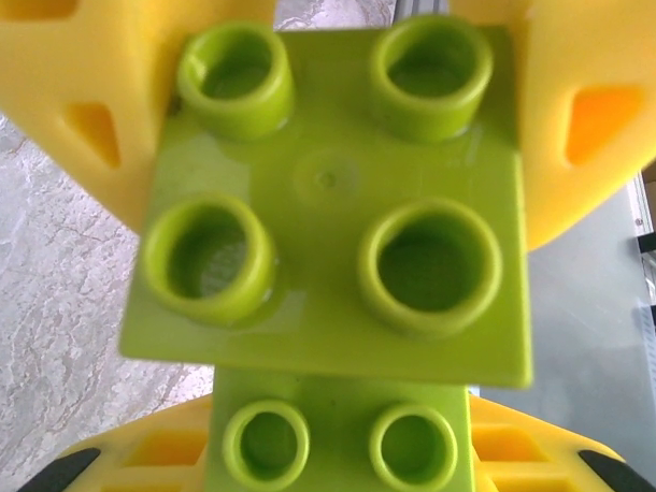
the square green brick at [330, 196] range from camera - 34 mm
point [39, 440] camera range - 167 mm
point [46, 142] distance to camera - 39 mm
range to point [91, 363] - 186 mm
